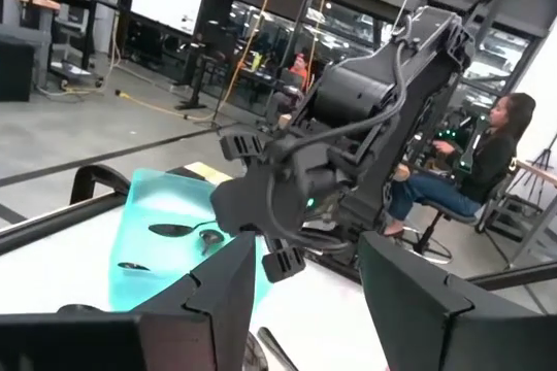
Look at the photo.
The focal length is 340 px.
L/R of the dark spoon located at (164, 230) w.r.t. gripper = Left.
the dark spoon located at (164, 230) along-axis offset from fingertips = 36 centimeters.
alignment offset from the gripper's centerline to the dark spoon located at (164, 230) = 18 centimeters left; 18 centimeters down.
